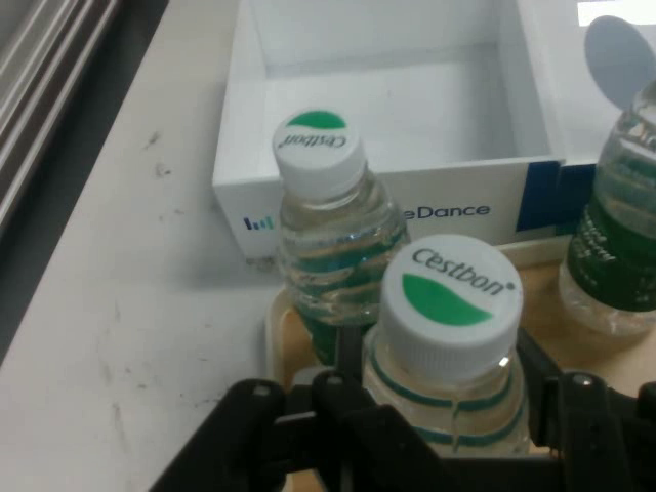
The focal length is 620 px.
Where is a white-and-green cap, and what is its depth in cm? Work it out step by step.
Pixel: (452, 299)
Opposite edges: (440, 380), (460, 236)
Size in pixels = sqrt((460 - 440)^2 + (380 - 236)^2) = 145 px
Actual size ≈ 3.8 cm
Distance from the camera = focal length * actual size / size in pixels = 620 * 3.8 / 145 = 16.2 cm
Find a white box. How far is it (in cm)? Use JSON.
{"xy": [456, 94], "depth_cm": 48.3}
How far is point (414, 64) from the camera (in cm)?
50.9
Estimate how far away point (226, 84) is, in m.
0.53
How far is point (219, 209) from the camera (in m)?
0.46
